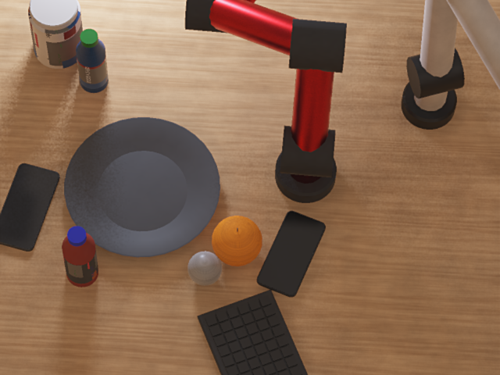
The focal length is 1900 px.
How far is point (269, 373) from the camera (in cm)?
306.2
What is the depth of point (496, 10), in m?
3.392
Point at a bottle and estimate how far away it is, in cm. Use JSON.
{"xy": [80, 257], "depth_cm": 304.1}
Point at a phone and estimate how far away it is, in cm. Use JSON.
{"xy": [26, 206], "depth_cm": 319.5}
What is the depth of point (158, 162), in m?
3.241
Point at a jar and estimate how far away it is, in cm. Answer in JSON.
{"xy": [55, 31], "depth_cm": 320.8}
